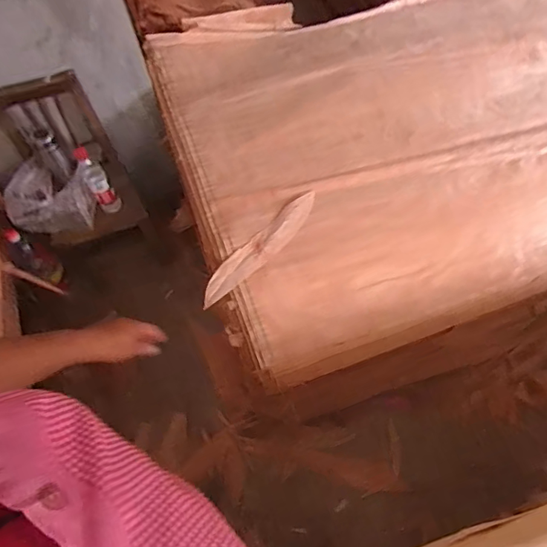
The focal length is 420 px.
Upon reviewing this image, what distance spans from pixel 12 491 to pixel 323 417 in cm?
121.2

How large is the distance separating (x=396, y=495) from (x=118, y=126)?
1.612 metres

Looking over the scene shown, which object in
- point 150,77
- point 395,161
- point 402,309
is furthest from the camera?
point 150,77

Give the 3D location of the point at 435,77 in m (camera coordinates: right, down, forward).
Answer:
(0.564, -0.665, 1.498)

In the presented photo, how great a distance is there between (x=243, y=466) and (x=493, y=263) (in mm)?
997

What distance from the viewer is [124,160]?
182.4cm

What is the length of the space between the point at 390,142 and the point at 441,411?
90.6cm

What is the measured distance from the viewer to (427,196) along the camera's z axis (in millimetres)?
1237

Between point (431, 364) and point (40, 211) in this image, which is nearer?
point (431, 364)

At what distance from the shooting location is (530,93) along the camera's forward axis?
4.667ft

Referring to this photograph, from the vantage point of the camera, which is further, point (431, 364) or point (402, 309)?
point (431, 364)

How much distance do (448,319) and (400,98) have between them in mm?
775

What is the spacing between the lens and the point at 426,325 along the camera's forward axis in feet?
3.584

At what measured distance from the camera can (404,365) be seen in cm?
131.4

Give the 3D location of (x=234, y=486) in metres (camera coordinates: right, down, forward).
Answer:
(-0.124, 0.689, 1.307)

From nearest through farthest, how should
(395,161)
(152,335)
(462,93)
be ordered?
(152,335), (395,161), (462,93)

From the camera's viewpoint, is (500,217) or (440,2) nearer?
(500,217)

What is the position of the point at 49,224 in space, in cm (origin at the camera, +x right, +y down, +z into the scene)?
(-71.7, -14.4, 153.6)

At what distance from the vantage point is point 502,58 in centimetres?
155.1

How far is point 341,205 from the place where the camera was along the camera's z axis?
4.011 feet

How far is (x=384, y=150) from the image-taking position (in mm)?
1320

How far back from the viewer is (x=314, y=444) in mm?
1320

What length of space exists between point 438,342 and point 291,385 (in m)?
0.549
